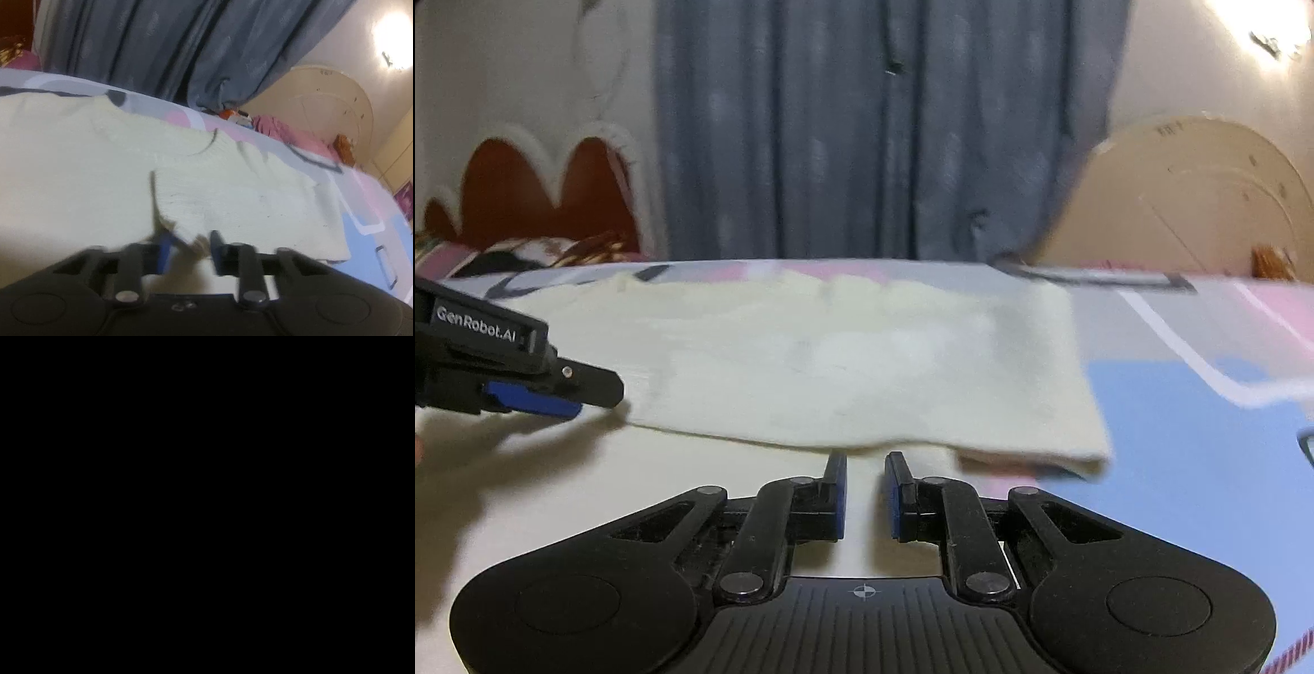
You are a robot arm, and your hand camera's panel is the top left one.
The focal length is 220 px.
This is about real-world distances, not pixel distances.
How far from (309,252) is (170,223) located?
6.59 inches

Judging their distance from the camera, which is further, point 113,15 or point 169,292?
point 113,15

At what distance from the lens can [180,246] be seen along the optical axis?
0.159 m

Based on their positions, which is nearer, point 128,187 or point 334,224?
point 128,187

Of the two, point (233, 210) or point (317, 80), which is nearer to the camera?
point (233, 210)

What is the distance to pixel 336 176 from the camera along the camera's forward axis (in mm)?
461

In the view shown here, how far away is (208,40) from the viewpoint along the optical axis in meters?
0.945

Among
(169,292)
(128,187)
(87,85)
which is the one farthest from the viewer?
(87,85)

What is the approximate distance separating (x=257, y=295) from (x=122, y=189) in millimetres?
140

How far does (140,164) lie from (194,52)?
39.28 inches

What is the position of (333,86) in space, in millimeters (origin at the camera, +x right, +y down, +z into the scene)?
(920, -599, 1295)

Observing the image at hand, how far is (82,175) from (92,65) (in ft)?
3.226

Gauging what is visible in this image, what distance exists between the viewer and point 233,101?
1141mm

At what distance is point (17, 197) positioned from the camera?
0.370 ft

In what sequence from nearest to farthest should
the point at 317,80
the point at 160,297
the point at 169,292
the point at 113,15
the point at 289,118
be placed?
1. the point at 160,297
2. the point at 169,292
3. the point at 113,15
4. the point at 317,80
5. the point at 289,118

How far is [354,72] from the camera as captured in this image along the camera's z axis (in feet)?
4.037

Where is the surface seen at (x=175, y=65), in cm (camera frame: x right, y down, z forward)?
(-15.2, -53.6, 102.5)

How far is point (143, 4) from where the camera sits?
742 millimetres

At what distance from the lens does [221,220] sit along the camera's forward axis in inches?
7.67

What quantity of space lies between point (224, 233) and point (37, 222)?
0.153 metres

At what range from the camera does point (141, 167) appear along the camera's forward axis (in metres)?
0.195

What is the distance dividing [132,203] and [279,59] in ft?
3.862

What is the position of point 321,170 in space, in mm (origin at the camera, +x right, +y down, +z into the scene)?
(255, 0, 433)
